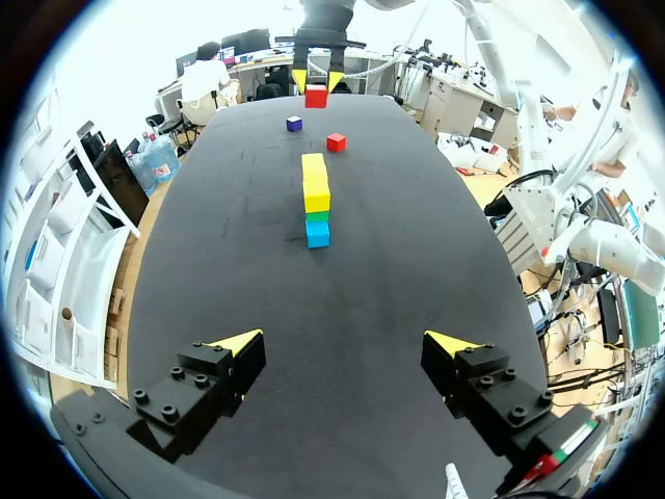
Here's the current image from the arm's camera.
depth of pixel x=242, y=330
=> about 248 millimeters
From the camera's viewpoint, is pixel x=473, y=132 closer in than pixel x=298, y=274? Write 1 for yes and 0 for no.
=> 0
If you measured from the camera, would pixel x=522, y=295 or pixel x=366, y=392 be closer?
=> pixel x=366, y=392
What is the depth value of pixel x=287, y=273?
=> about 294 millimeters
